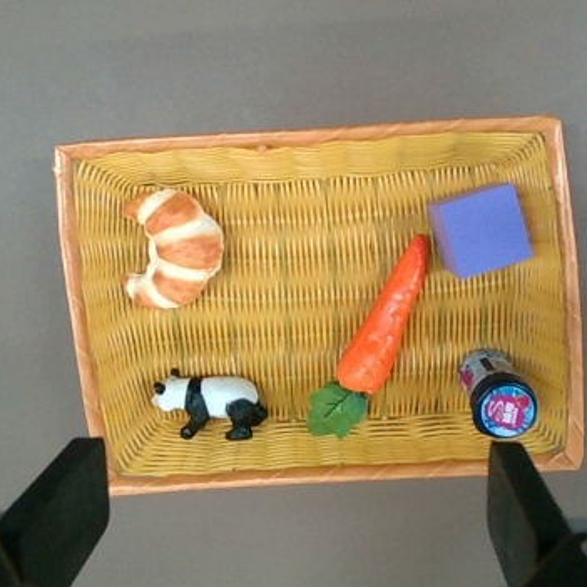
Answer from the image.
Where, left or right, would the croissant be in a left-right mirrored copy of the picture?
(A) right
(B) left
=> (A)
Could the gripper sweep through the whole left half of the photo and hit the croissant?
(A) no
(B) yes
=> (B)
